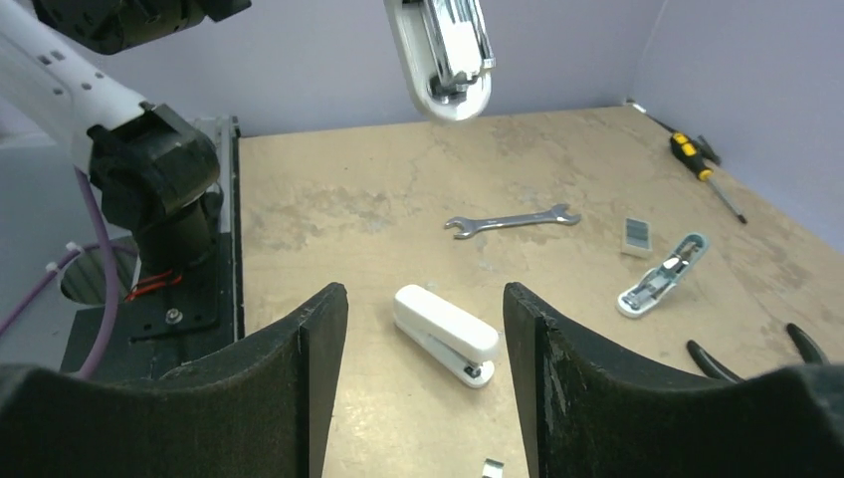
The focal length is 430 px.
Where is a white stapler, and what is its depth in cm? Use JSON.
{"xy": [452, 334], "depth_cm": 34.3}
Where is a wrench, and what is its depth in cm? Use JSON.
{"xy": [554, 214], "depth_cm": 54.0}
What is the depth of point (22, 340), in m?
0.355
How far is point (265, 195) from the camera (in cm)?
53.0
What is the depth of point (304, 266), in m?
0.451
